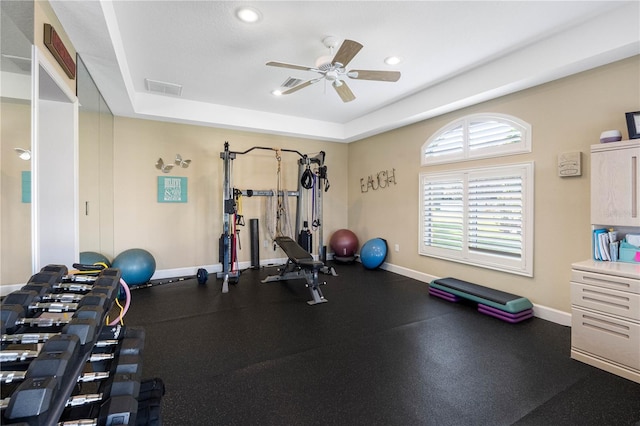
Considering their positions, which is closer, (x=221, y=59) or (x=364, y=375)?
(x=364, y=375)

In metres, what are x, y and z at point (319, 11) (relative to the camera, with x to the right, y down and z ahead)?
(0.00, -1.73, 2.53)

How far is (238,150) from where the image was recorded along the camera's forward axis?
18.1ft

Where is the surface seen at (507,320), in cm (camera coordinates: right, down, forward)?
(202, 116, 318)

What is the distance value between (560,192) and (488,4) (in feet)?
6.68

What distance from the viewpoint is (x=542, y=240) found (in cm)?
330

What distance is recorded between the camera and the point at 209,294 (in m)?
4.14

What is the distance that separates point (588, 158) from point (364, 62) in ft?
8.28

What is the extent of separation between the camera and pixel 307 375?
7.30ft

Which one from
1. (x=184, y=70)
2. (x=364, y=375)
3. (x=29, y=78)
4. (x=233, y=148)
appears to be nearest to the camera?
(x=29, y=78)

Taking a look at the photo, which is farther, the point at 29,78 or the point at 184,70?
the point at 184,70

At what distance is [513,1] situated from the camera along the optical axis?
7.91 feet

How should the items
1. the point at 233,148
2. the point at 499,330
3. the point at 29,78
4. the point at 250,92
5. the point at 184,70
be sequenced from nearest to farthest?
the point at 29,78 < the point at 499,330 < the point at 184,70 < the point at 250,92 < the point at 233,148

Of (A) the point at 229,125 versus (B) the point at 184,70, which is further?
(A) the point at 229,125

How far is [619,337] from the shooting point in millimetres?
2242

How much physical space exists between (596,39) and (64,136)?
15.1 feet

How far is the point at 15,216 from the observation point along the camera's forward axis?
1713mm

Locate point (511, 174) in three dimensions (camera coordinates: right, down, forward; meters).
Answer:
(2.31, -0.46, 3.56)

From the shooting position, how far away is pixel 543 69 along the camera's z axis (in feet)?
9.77

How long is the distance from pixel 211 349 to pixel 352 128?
4.68 m

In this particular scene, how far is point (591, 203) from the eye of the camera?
8.75 feet

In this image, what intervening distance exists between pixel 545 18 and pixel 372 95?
2.22 m

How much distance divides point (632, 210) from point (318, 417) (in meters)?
2.95
